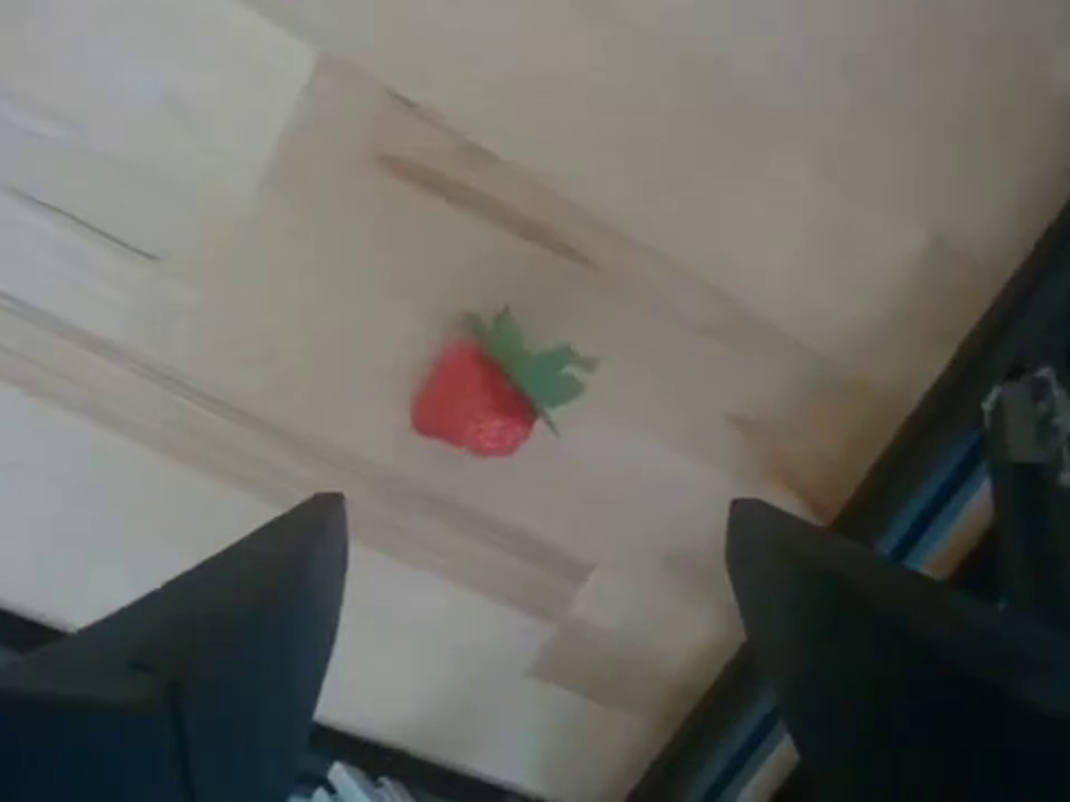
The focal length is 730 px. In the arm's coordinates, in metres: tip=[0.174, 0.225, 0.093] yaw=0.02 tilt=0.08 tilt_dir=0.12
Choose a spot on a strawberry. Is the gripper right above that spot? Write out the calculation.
Strawberry: pixel (493, 397)
Going straight down, the gripper lands at: (500, 346)
Error right in the picture ~ -0.003 m
Error up in the picture ~ -0.011 m
Picture right, in the arm's axes = (cos(yaw), sin(yaw)) = (cos(0.02), sin(0.02)) = (1.000, 0.020)
Picture up, in the arm's axes = (-sin(yaw), cos(yaw)) = (-0.020, 1.000)
Move = error right * picture right + error up * picture up = -0.003 * (1.000, 0.020) + (-0.011) * (-0.020, 1.000) = (-0.003, -0.011) m
Goal = tip + move = (0.174, 0.225) + (-0.003, -0.011) = (0.171, 0.214) m
Length of the move = sqrt((-0.003)**2 + (-0.011)**2) = 0.011 m
Lined up (within 0.02 m)? 0.011 < 0.02, so yes
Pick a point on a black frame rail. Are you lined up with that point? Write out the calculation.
Black frame rail: pixel (1039, 471)
Going straight down, the gripper lands at: (500, 346)
Error right in the picture ~ 0.135 m
Error up in the picture ~ -0.026 m
Picture right, in the arm's axes = (cos(yaw), sin(yaw)) = (cos(0.02), sin(0.02)) = (1.000, 0.020)
Picture up, in the arm's axes = (-sin(yaw), cos(yaw)) = (-0.020, 1.000)
Move = error right * picture right + error up * picture up = 0.135 * (1.000, 0.020) + (-0.026) * (-0.020, 1.000) = (0.136, -0.023) m
Goal = tip + move = (0.174, 0.225) + (0.136, -0.023) = (0.310, 0.202) m
Length of the move = sqrt(0.136**2 + (-0.023)**2) = 0.138 m
Lined up (within 0.02 m)? 0.138 >= 0.02, so no
